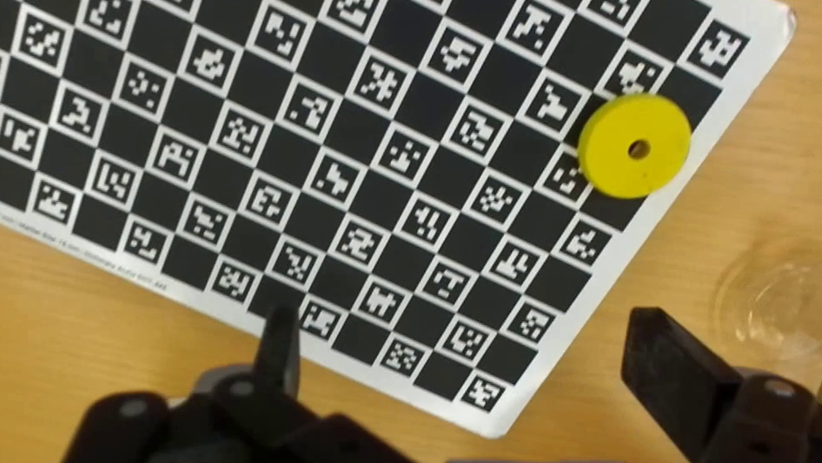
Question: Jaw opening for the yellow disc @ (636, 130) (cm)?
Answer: 3.8

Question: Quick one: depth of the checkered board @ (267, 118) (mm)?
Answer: 233

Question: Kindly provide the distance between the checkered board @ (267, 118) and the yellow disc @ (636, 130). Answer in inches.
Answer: 5.3

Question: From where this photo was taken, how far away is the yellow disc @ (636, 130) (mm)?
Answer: 215

